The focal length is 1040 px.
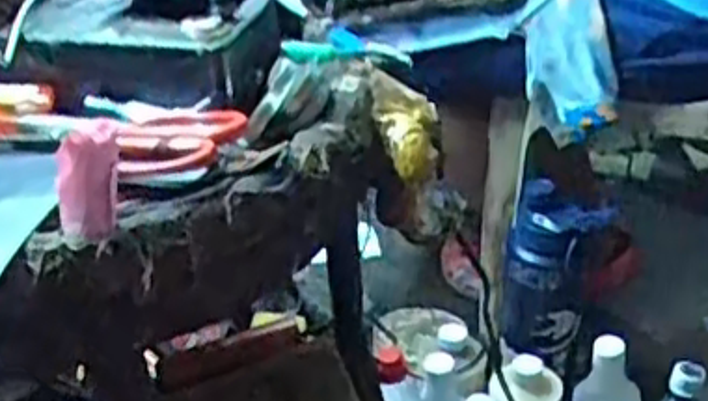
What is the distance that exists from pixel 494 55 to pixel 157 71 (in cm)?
44.2

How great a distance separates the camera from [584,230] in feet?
3.432

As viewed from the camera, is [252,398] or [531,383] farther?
[531,383]

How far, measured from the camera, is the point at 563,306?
105.7 centimetres

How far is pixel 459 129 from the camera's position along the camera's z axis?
1.138 meters

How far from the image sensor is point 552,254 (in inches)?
41.61

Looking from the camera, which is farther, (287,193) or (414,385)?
(414,385)

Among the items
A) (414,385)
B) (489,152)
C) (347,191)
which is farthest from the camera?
(489,152)

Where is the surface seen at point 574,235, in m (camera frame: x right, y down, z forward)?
(0.224, 0.036, 1.039)

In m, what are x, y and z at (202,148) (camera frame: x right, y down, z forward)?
(-0.082, -0.028, 0.566)

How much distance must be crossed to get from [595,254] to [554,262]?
0.179ft

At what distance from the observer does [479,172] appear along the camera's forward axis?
1.194 meters

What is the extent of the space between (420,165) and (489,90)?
435 mm

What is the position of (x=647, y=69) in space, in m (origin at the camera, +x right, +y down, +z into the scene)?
(0.276, -0.123, 0.964)

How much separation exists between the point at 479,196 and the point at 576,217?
212mm

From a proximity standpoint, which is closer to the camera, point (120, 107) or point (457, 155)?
point (120, 107)

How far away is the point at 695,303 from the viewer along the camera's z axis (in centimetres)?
128.6

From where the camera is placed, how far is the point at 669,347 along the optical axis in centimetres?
132.3

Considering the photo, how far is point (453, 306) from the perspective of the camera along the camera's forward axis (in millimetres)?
1286

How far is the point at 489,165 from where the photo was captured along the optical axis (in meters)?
1.177

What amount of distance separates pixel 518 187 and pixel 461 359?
19.8 centimetres

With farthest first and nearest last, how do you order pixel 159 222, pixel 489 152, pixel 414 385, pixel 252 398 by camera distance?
pixel 489 152, pixel 414 385, pixel 252 398, pixel 159 222

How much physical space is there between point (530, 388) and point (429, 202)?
0.406 meters
